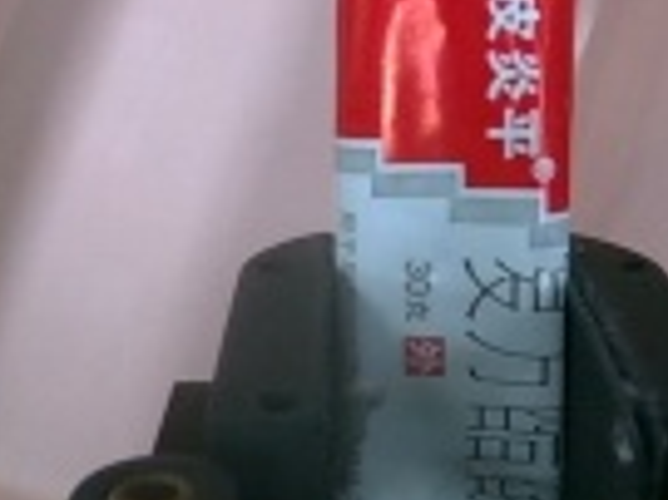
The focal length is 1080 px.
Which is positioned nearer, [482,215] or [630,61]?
[482,215]

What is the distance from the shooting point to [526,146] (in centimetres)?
9.4

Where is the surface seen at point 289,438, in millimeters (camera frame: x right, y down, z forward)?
(-3, 13, 75)

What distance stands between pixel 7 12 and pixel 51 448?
0.360ft

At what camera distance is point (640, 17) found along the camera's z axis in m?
0.271

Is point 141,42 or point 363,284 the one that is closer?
point 363,284

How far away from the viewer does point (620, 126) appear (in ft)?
0.847

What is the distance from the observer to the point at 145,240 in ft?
0.901

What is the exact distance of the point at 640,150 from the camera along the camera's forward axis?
0.236m

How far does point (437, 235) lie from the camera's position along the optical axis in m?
0.095

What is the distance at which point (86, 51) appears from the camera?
27.5 cm

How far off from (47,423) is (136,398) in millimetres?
23

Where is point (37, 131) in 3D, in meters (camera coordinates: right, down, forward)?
(-0.075, -0.030, 0.271)

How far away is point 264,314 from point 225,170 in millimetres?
190

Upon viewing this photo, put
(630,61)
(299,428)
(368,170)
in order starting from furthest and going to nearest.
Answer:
(630,61)
(368,170)
(299,428)

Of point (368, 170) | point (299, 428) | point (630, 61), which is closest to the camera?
point (299, 428)

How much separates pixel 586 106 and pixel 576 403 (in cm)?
21.0

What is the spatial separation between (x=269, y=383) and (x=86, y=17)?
215 mm

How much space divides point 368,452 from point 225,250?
7.26 inches

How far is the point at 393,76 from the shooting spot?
9.5 cm

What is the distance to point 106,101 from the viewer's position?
0.275 meters

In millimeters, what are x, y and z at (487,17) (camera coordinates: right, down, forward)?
(13, -20, 94)

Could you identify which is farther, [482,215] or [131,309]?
[131,309]
